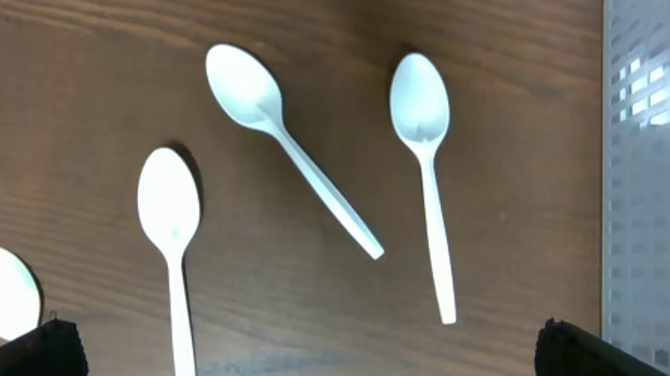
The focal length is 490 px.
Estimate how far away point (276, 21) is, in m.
0.34
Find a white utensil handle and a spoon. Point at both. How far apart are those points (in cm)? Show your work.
White utensil handle: at (327, 192), depth ≈ 30.9 cm
Spoon: at (245, 87), depth ≈ 31.4 cm
Gap across the image ≈ 8.6 cm
Depth gap = 31.4 − 30.9 = 0.5 cm
Total distance = √(gap across the image² + depth gap²) = √(8.6² + 0.5²) = 8.6 cm
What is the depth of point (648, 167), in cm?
25.7
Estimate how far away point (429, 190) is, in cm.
30.9
